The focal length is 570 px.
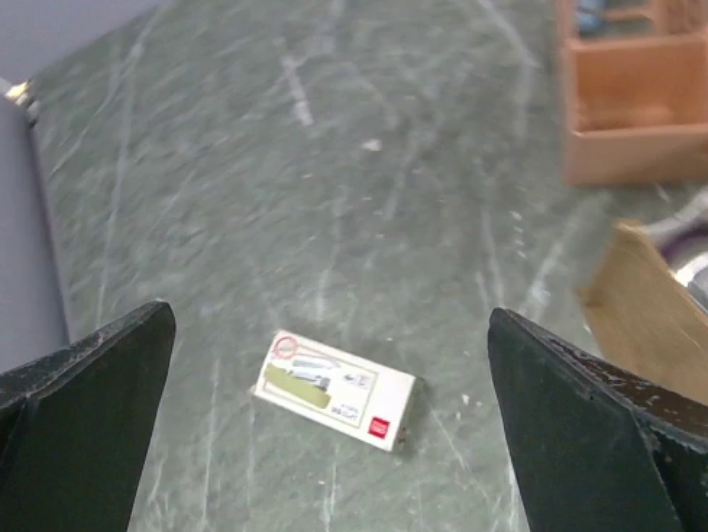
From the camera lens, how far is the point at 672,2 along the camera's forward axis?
0.429 meters

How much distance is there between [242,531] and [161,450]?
96 mm

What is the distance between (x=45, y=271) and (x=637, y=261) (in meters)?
0.532

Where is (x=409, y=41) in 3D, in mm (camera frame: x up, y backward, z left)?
(202, -503, -49)

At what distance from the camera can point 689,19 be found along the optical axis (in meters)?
0.394

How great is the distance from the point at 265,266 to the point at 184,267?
0.080 metres

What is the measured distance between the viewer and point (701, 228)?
12.26 inches

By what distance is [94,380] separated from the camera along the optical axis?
102 millimetres

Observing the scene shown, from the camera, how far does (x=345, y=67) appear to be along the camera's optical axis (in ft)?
1.686

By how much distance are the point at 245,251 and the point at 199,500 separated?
0.207 metres

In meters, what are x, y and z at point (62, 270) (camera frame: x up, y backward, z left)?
(-0.004, -0.545, 0.286)

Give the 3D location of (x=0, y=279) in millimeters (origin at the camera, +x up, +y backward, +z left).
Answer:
(-12, -506, 324)

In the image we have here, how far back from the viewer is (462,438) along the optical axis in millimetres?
416

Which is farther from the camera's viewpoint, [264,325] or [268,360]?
[264,325]

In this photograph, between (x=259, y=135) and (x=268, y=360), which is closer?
(x=268, y=360)

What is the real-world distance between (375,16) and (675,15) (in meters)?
0.245

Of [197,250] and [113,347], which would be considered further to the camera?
[197,250]

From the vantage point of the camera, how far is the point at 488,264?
1.445 feet

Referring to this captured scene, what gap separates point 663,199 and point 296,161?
295mm

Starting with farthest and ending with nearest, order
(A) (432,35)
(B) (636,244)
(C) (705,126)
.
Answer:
(A) (432,35) > (C) (705,126) > (B) (636,244)

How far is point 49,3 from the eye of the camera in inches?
21.78

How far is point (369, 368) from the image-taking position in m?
0.410

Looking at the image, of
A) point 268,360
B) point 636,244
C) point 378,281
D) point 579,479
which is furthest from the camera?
point 378,281
